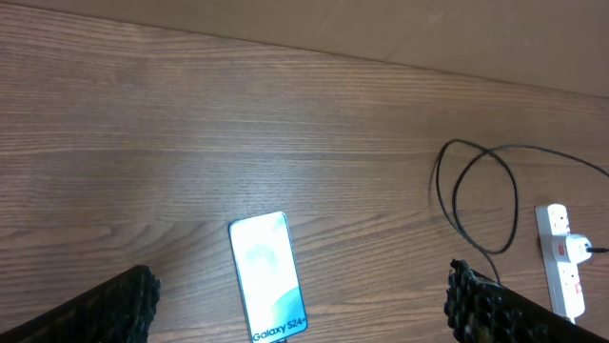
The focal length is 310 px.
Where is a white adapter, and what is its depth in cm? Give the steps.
Pixel: (565, 247)
Opposite edges: (559, 204), (578, 315)
Apparent size = sqrt((578 - 559)^2 + (315 - 204)^2) = 113 px
Physical size ≈ 20.6 cm
Depth = focal length * physical size / apparent size = 310 * 20.6 / 113 = 56.5 cm
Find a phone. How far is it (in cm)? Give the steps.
Pixel: (273, 303)
Opposite edges: (240, 284), (296, 272)
Apparent size = sqrt((296 - 240)^2 + (284 - 272)^2) = 57 px
Physical size ≈ 7.3 cm
Depth = focal length * physical size / apparent size = 310 * 7.3 / 57 = 39.7 cm
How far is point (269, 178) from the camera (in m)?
0.427
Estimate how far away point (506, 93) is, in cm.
63.7
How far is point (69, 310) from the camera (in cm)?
6.4
